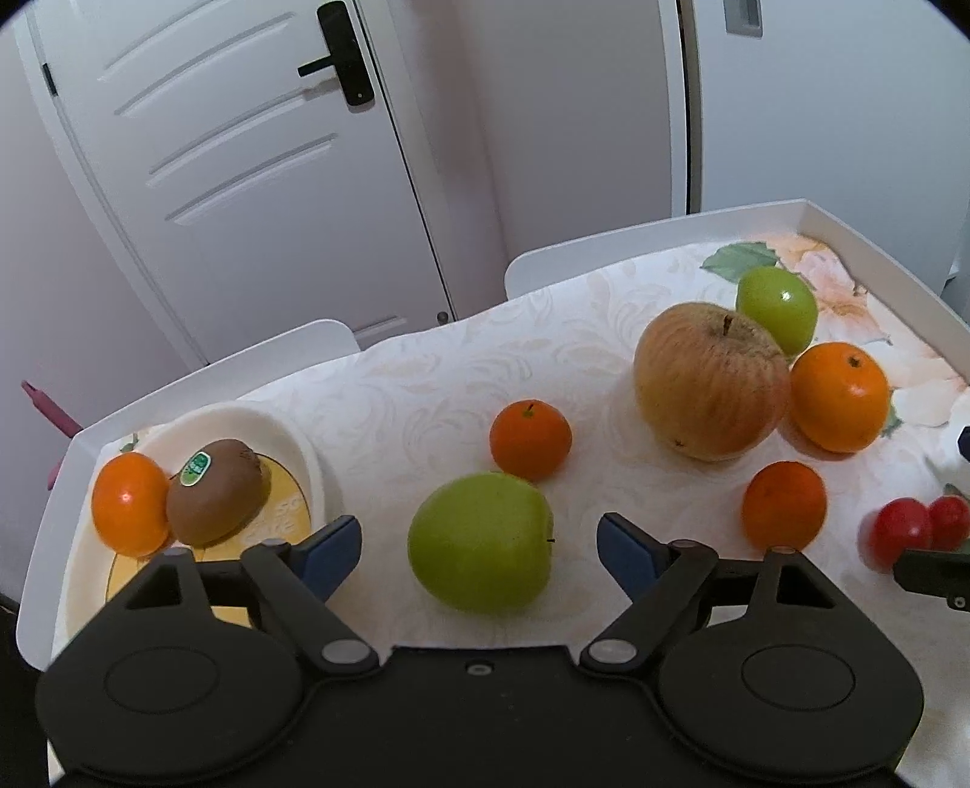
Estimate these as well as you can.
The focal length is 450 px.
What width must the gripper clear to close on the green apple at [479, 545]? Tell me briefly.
Close to 0.051 m.
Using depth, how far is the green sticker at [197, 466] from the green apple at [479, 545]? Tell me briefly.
roughly 0.155 m
